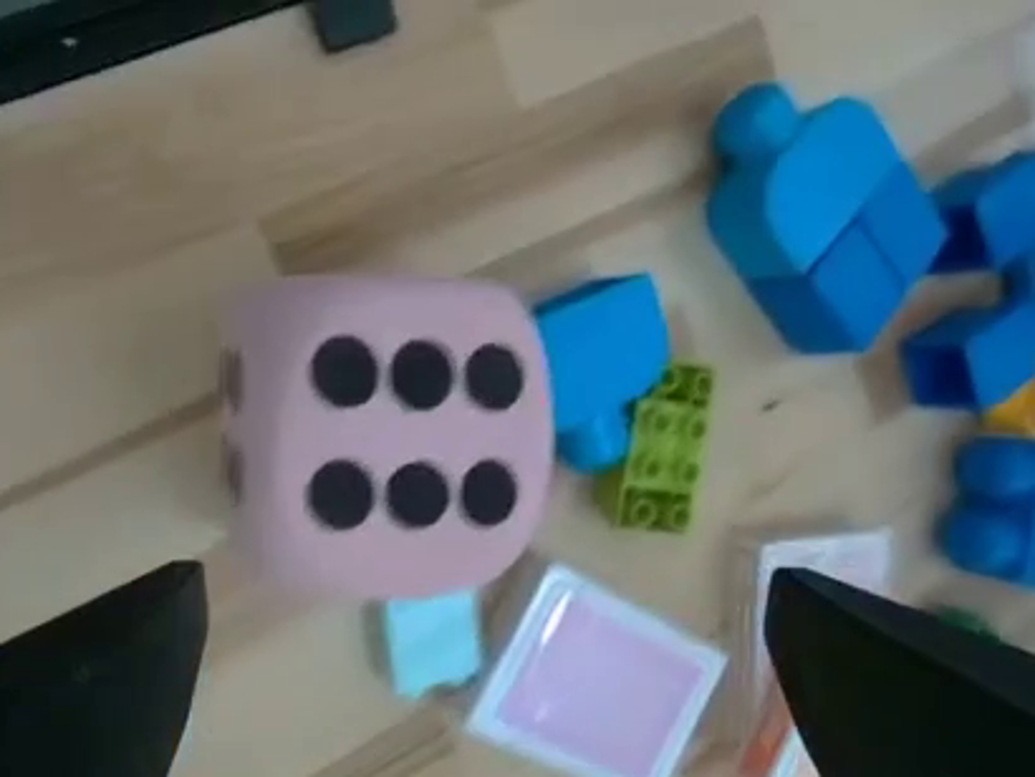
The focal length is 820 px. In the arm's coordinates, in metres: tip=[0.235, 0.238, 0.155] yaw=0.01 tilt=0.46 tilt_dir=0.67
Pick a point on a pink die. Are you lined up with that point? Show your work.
Pink die: pixel (390, 432)
Spot straight below the gripper: (322, 507)
Gap right in the picture ≈ 0.016 m
Gap up in the picture ≈ 0.018 m
Picture right, in the arm's axes = (cos(yaw), sin(yaw)) = (cos(0.01), sin(0.01)) = (1.000, 0.010)
Picture up, in the arm's axes = (-sin(yaw), cos(yaw)) = (-0.010, 1.000)
Move = gap right · picture right + gap up · picture up = 0.016 · (1.000, 0.010) + 0.018 · (-0.010, 1.000) = (0.016, 0.018) m
Goal = tip + move = (0.235, 0.238) + (0.016, 0.018) = (0.251, 0.256) m
Length of the move = √(0.016² + 0.018²) = 0.024 m
Lined up (within 0.02 m)? 0.024 ≥ 0.02, so no
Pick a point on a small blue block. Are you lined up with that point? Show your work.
Small blue block: pixel (432, 626)
Spot straight below the gripper: (322, 507)
Gap right in the picture ≈ 0.055 m
Gap up in the picture ≈ -0.053 m
Picture right, in the arm's axes = (cos(yaw), sin(yaw)) = (cos(0.01), sin(0.01)) = (1.000, 0.010)
Picture up, in the arm's axes = (-sin(yaw), cos(yaw)) = (-0.010, 1.000)
Move = gap right · picture right + gap up · picture up = 0.055 · (1.000, 0.010) + (-0.053) · (-0.010, 1.000) = (0.056, -0.052) m
Goal = tip + move = (0.235, 0.238) + (0.056, -0.052) = (0.291, 0.186) m
Length of the move = √(0.056² + (-0.052)²) = 0.076 m
Lined up (within 0.02 m)? 0.076 ≥ 0.02, so no
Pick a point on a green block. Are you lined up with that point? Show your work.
Green block: pixel (647, 490)
Spot straight below the gripper: (322, 507)
Gap right in the picture ≈ 0.138 m
Gap up in the picture ≈ -0.008 m (as if seen from straight overhead; perspective puts the point's pixel above the landing spot)
Picture right, in the arm's axes = (cos(yaw), sin(yaw)) = (cos(0.01), sin(0.01)) = (1.000, 0.010)
Picture up, in the arm's axes = (-sin(yaw), cos(yaw)) = (-0.010, 1.000)
Move = gap right · picture right + gap up · picture up = 0.138 · (1.000, 0.010) + (-0.008) · (-0.010, 1.000) = (0.138, -0.007) m
Goal = tip + move = (0.235, 0.238) + (0.138, -0.007) = (0.373, 0.231) m
Length of the move = √(0.138² + (-0.007)²) = 0.138 m
Lined up (within 0.02 m)? 0.138 ≥ 0.02, so no
